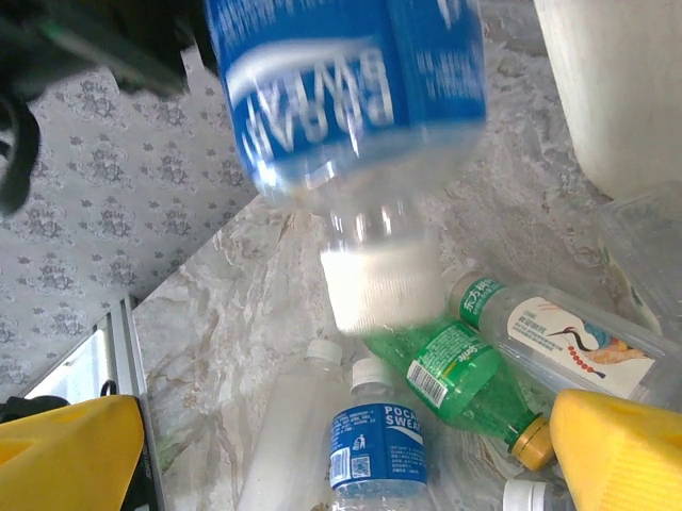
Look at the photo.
What's the depth of the Pocari bottle near (378, 448) in this frame? Answer "NOT_FOUND" if you can't see it.
Answer: 0.257m
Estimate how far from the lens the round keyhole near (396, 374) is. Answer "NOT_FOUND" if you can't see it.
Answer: NOT_FOUND
